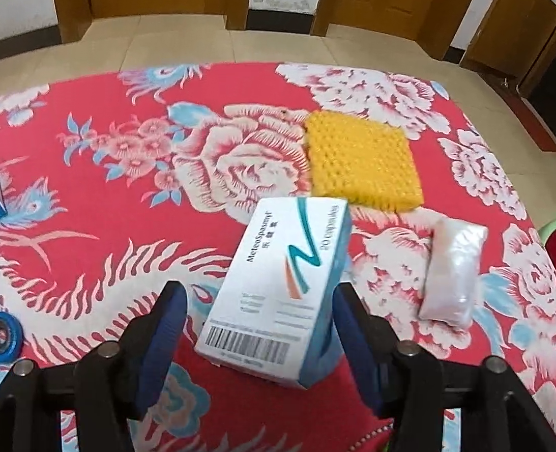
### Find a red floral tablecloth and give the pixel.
104,196

